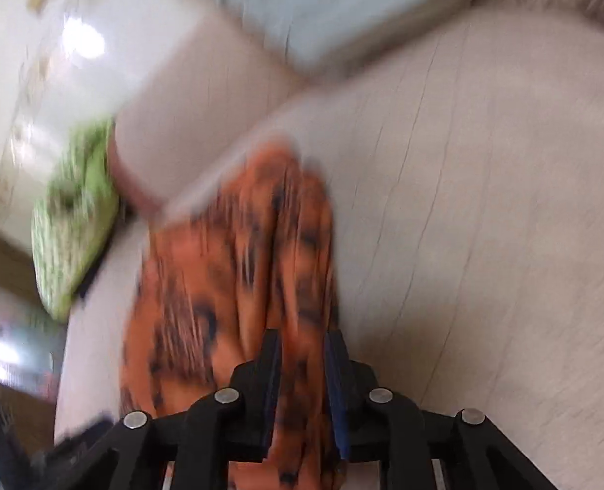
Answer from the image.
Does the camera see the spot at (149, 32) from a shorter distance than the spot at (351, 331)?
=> nope
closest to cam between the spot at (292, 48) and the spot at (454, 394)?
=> the spot at (454, 394)
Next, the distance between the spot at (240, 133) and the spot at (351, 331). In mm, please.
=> 417 mm
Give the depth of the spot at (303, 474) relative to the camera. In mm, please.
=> 112 mm
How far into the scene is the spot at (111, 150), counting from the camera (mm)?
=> 542 mm
